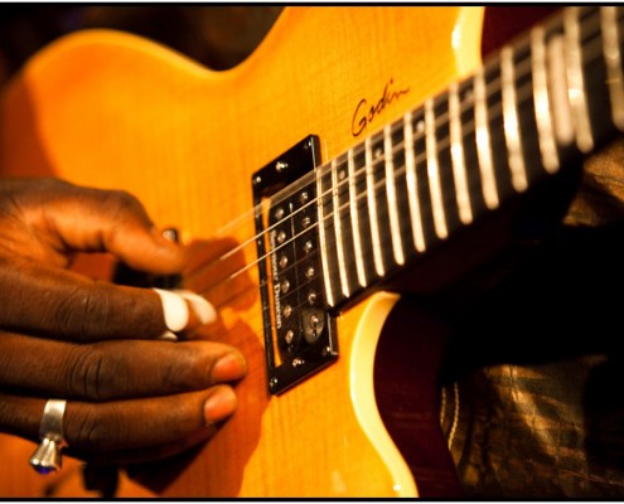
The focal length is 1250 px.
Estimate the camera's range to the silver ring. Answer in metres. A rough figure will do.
Around 0.44 m.

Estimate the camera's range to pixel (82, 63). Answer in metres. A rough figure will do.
Around 0.61 m.

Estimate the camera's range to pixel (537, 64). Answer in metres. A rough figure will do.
Around 0.34 m.

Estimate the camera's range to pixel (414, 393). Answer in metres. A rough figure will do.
Around 0.41 m.

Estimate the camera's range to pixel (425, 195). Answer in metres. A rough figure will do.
Around 0.37 m.

